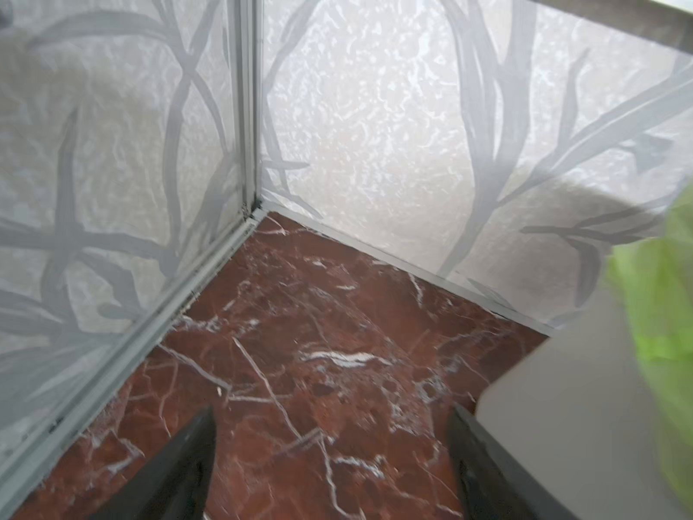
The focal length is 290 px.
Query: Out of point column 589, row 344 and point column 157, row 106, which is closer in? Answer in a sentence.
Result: For point column 589, row 344 versus point column 157, row 106, closer to the camera is point column 589, row 344.
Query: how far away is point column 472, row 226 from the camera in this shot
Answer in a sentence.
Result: The distance between the lens and point column 472, row 226 is 0.472 m.
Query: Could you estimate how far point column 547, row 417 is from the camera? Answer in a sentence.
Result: Point column 547, row 417 lies at roughly 0.251 m from the camera.
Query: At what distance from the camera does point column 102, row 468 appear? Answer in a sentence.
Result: The distance between the lens and point column 102, row 468 is 0.265 m.
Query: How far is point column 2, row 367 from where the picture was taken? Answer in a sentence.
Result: As far as I can tell, point column 2, row 367 is 0.256 m from the camera.
